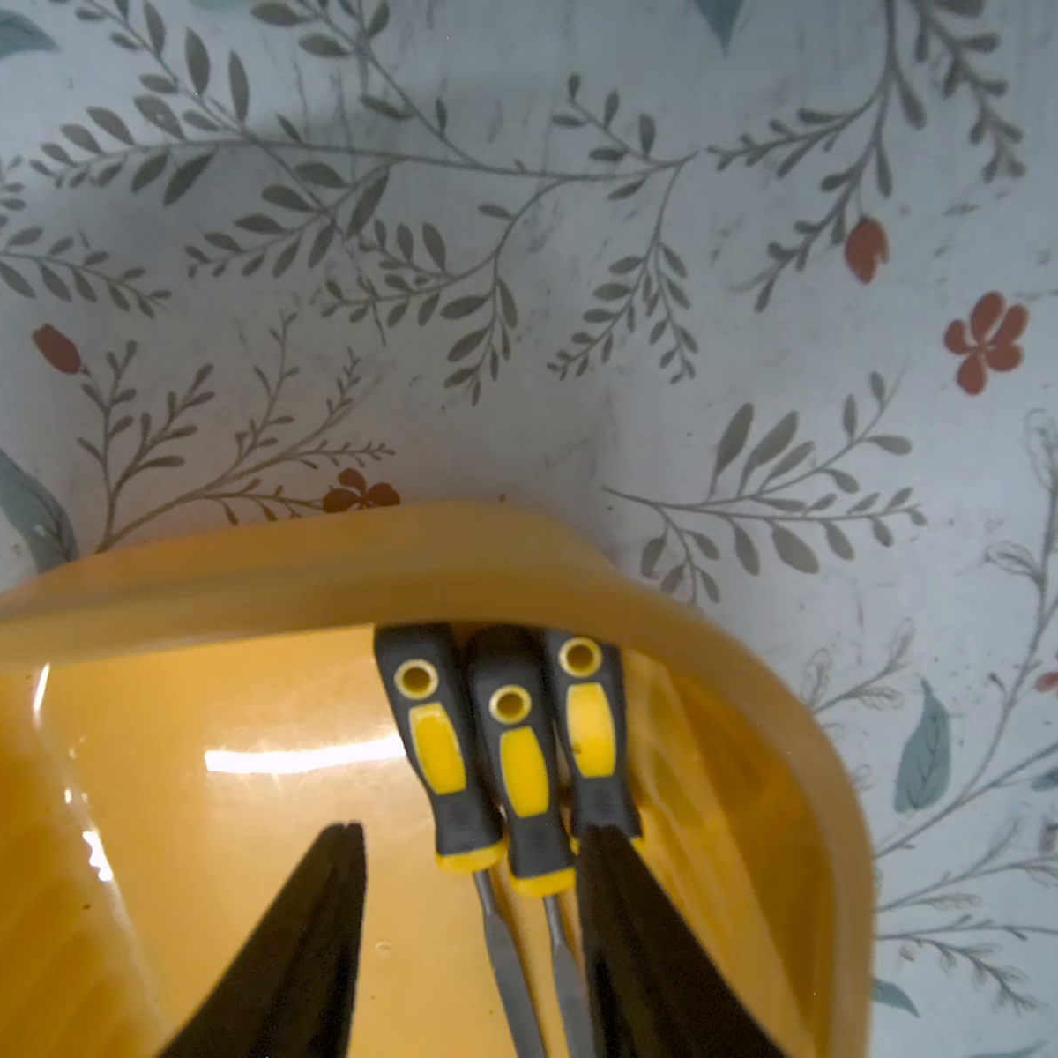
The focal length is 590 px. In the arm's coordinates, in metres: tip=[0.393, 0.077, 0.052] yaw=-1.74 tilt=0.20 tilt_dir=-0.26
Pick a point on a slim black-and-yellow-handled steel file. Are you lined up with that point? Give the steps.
Slim black-and-yellow-handled steel file: at (583, 663)
Spot straight below the gripper: (479, 744)
Gap right in the picture ~ 0.020 m
Gap up in the picture ~ 0.018 m
Picture right, in the arm's axes = (cos(yaw), sin(yaw)) = (cos(-1.74), sin(-1.74)) = (-0.168, -0.986)
Picture up, in the arm's axes = (-sin(yaw), cos(yaw)) = (0.986, -0.168)
Move = gap right * picture right + gap up * picture up = 0.020 * (-0.168, -0.986) + 0.018 * (0.986, -0.168) = (0.014, -0.023) m
Target = tip + move = (0.393, 0.077) + (0.014, -0.023) = (0.407, 0.054) m
Length of the move = sqrt(0.014**2 + (-0.023)**2) = 0.027 m
Lined up (within 0.02 m)? 0.027 >= 0.02, so no
